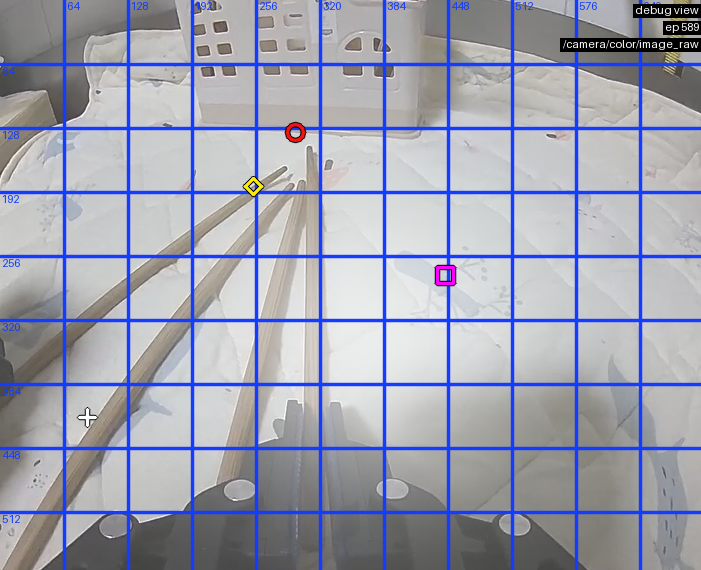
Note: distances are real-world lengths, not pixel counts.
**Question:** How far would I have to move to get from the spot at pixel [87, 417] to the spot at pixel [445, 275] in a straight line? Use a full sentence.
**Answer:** The spot at pixel [87, 417] and the spot at pixel [445, 275] sit about 16.3 centimeters from each other.

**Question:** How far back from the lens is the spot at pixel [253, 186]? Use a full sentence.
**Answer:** Measured from the camera, the spot at pixel [253, 186] is 22.7 centimeters away.

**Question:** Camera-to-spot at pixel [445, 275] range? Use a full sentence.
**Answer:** From the viewpoint of this photo, the spot at pixel [445, 275] is 17.7 centimeters away.

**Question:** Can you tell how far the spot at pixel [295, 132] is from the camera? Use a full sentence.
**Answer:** In camera coordinates, the spot at pixel [295, 132] has a depth of 29.6 centimeters.

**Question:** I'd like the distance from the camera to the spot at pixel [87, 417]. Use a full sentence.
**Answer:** Looking through the camera, the spot at pixel [87, 417] is about 12.2 centimeters away.

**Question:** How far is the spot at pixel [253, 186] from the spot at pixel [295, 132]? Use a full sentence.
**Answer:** The spot at pixel [253, 186] and the spot at pixel [295, 132] sit about 9.3 centimeters from each other.

